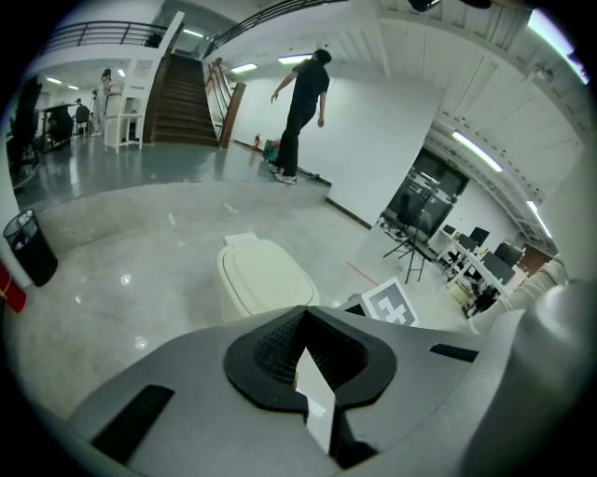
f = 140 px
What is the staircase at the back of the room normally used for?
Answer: Walking between floors
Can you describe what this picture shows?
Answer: A fisheye view from a gripper shows an indoor office space with a person in dark clothes standing on a raised floor near a staircase, a pale lidded object in front, and desks with monitors to the right.
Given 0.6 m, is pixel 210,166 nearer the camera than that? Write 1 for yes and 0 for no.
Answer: 0
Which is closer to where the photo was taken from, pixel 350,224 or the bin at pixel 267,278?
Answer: bin at pixel 267,278
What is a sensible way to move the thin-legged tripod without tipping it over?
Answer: Hold it upright by its central column
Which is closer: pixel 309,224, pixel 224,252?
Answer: pixel 224,252
